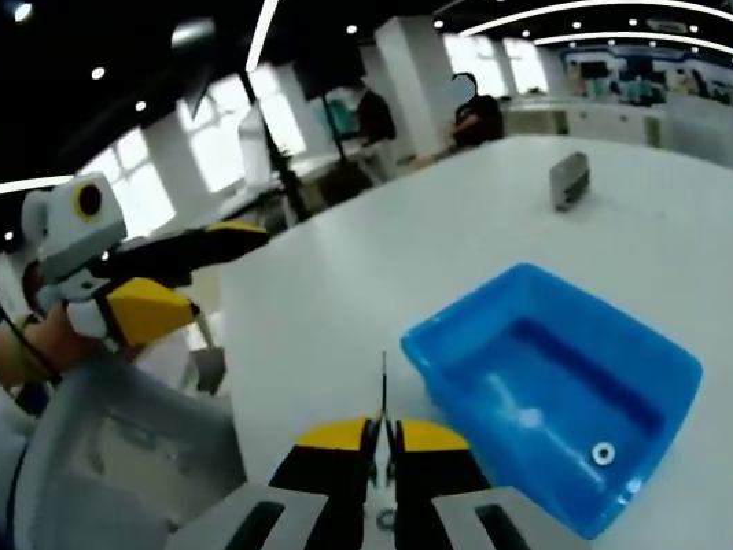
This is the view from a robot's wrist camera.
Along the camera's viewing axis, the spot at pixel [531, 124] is 255.9cm out.
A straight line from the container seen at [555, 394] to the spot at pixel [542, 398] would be 1.0cm long.
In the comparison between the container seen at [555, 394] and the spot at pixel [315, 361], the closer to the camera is the container seen at [555, 394].
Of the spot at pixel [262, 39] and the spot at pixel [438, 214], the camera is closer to the spot at pixel [438, 214].
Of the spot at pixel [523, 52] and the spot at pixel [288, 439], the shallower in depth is the spot at pixel [288, 439].
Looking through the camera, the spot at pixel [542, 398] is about 15.9cm away.
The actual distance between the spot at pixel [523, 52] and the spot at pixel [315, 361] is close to 707.7cm.
